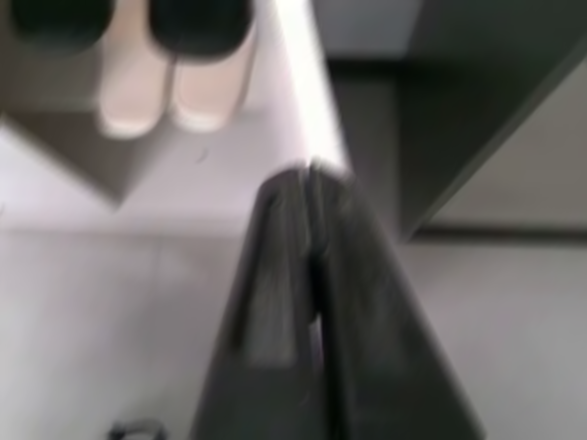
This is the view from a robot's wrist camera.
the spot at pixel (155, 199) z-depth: 963 mm
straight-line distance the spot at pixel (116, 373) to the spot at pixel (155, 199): 331 mm
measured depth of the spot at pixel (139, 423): 1023 mm
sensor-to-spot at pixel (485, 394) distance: 1012 mm
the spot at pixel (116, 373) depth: 1032 mm
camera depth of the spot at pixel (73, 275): 1046 mm
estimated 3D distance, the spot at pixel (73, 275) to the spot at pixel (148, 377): 230 mm
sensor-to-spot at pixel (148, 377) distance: 1030 mm
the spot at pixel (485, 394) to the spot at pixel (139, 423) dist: 608 mm
